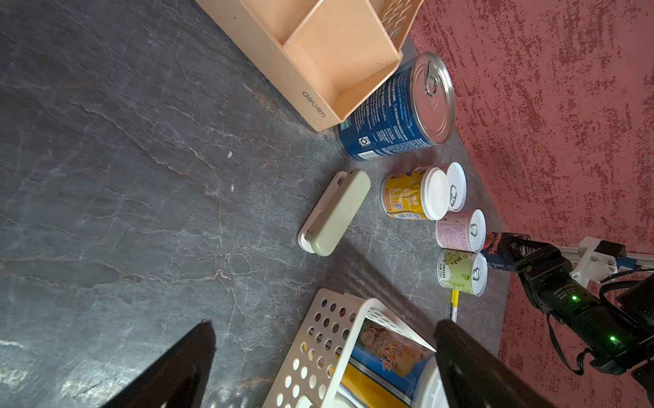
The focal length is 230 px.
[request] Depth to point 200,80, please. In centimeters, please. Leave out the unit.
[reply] 20.0
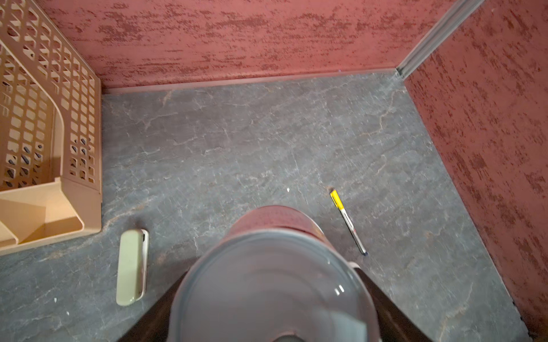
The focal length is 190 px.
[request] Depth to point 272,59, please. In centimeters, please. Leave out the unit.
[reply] 50.0
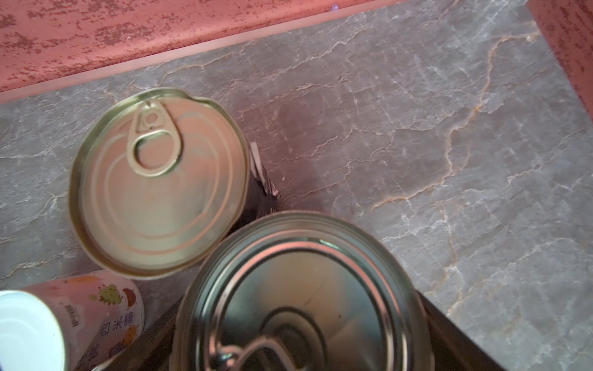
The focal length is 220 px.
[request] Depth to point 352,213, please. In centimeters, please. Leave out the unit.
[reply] 19.3
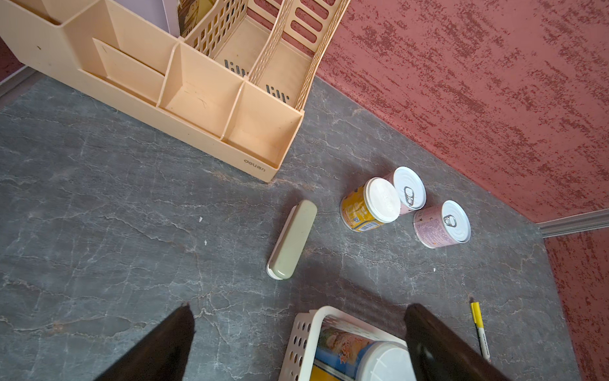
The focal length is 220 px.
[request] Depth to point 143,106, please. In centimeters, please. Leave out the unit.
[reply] 26.1
